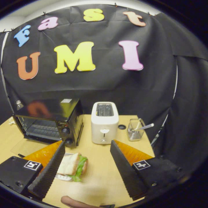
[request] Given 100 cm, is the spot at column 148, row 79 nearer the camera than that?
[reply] Yes
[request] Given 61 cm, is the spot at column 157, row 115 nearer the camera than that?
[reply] No
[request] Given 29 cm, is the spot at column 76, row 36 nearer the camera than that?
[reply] No
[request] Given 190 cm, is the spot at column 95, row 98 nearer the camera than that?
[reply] Yes
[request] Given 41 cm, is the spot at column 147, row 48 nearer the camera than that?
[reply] No
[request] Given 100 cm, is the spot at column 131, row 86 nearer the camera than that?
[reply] Yes
